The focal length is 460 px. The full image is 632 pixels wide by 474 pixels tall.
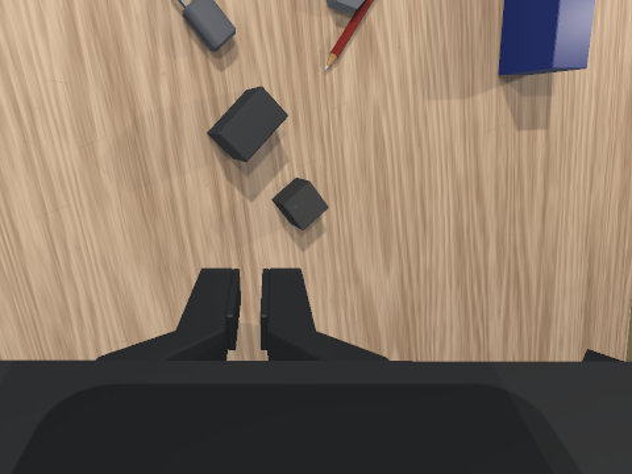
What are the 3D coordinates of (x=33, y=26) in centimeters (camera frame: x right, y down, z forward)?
(-19.0, -14.1, 29.5)

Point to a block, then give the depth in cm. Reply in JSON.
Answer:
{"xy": [248, 124], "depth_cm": 33.0}

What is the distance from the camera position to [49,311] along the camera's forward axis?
339mm

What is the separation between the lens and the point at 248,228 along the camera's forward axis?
15.43 inches

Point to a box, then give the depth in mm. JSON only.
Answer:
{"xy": [545, 36], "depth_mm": 414}

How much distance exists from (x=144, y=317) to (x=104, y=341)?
0.036m

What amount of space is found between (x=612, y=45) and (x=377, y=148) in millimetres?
298

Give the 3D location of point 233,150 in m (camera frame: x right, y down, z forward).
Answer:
(-0.060, -0.063, 0.334)

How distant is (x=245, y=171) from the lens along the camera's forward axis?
1.247 ft

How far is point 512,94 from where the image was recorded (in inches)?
18.83

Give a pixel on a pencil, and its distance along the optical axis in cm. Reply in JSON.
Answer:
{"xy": [348, 32], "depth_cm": 38.3}

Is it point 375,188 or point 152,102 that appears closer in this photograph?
point 152,102

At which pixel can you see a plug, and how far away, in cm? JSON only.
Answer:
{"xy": [208, 23], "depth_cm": 32.5}

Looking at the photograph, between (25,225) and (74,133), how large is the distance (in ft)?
0.249

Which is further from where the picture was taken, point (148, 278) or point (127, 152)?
point (148, 278)

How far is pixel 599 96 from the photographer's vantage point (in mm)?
528

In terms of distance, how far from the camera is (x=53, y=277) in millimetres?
334

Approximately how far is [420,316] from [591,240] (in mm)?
243

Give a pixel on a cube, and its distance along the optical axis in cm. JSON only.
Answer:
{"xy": [300, 203], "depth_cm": 37.6}

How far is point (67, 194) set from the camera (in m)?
0.326

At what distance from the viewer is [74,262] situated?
0.339 m
